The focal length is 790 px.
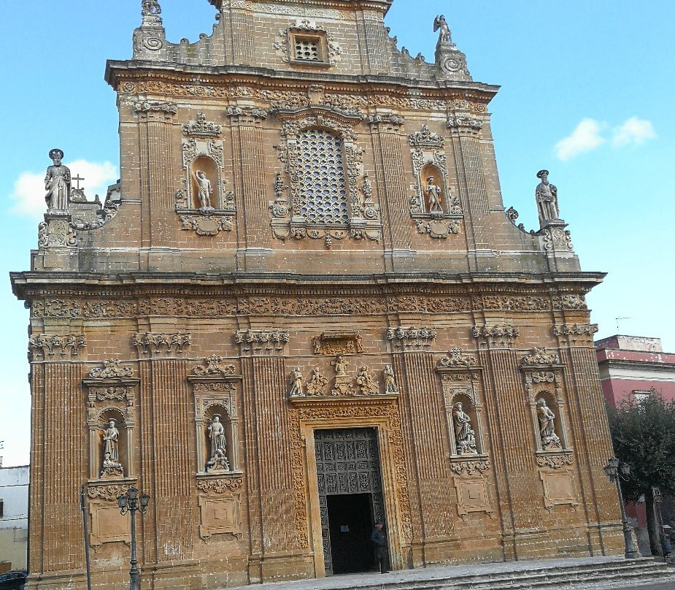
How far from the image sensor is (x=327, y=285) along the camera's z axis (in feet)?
63.5

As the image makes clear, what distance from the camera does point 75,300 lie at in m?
17.8

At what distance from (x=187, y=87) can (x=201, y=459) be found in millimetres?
9460

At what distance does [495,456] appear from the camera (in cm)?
1934

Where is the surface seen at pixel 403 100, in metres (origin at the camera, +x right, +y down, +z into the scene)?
(1.85, -5.40, 21.86)

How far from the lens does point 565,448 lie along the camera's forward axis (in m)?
19.8

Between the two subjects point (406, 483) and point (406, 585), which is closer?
point (406, 585)

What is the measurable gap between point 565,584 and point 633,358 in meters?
16.5

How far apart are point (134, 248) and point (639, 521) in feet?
69.3

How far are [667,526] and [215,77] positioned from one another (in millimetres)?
20894

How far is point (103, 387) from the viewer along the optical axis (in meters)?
17.5

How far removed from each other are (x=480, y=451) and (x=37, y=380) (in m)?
10.5

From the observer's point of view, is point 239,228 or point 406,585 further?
point 239,228

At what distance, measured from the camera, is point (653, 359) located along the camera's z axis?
31094mm

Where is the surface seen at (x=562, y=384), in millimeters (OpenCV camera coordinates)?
(5821, 2315, 20375)

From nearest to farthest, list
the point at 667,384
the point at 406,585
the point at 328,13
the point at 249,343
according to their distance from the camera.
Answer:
the point at 406,585 < the point at 249,343 < the point at 328,13 < the point at 667,384

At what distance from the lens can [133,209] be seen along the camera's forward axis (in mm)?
19047

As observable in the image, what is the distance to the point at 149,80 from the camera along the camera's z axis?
20.0m

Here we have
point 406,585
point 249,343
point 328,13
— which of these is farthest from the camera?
point 328,13

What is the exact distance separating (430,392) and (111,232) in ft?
28.4

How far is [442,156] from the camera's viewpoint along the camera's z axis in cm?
2167

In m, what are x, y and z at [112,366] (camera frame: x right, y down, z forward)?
(-5.04, 1.60, 17.66)
